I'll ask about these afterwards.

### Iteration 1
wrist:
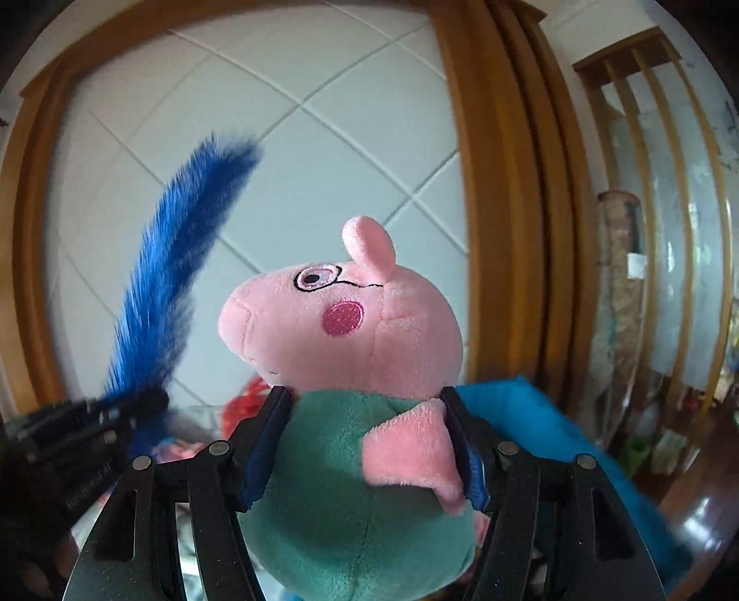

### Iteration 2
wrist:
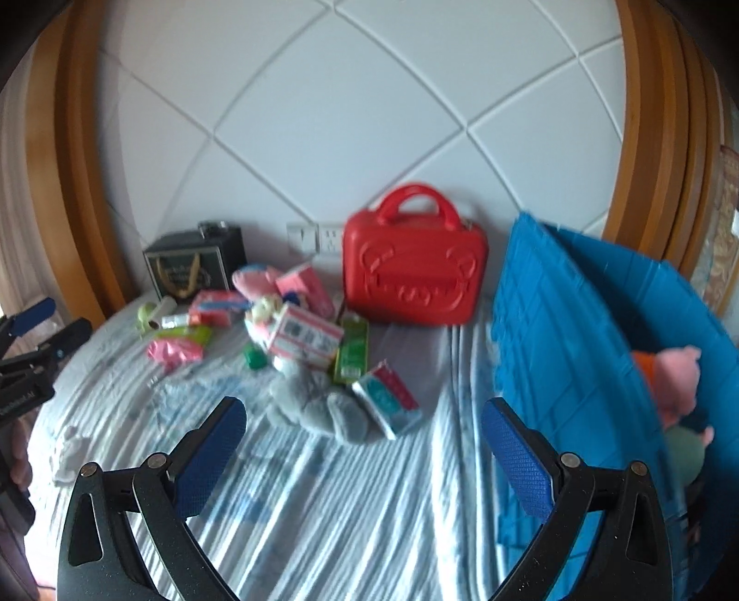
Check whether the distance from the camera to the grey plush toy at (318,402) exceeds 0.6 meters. No.
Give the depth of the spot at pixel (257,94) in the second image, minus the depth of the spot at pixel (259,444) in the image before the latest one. 0.382 meters.
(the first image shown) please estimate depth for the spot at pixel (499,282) 0.684 meters.
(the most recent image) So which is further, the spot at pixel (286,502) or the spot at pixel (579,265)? The spot at pixel (579,265).
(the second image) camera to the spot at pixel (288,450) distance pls 0.391 meters.
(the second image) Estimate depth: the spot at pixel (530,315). 0.312 meters.
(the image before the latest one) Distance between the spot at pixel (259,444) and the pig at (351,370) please 0.044 meters.
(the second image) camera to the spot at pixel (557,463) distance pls 0.063 meters.
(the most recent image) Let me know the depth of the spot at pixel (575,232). 0.395 meters.
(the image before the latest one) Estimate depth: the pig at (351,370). 0.106 meters.
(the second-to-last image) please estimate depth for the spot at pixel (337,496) 0.078 meters.
